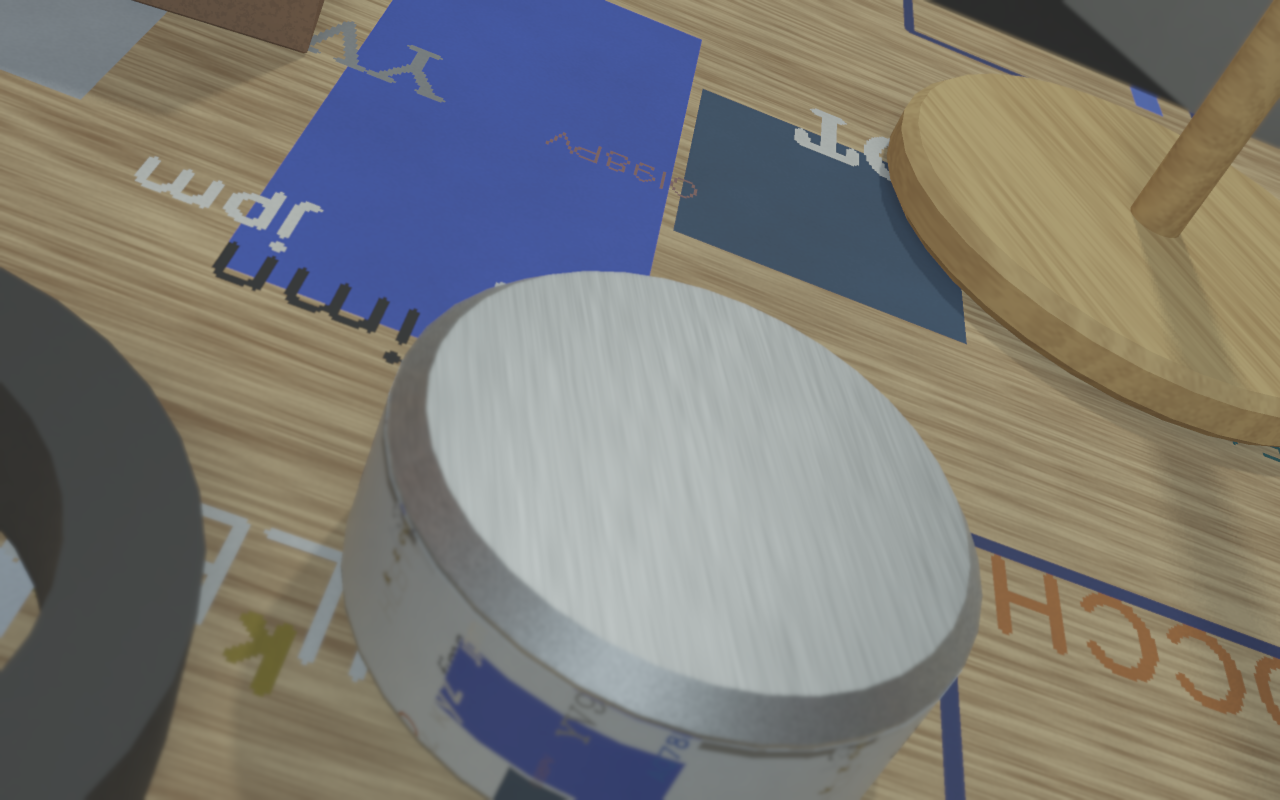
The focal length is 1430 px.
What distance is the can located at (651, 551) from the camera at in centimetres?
17.3
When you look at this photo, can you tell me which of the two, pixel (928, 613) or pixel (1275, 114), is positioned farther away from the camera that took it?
pixel (1275, 114)
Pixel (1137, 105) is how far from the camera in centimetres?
45.2
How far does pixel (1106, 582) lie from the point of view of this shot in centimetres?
26.1
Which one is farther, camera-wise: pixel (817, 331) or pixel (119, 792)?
pixel (817, 331)
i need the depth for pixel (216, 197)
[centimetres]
25.2
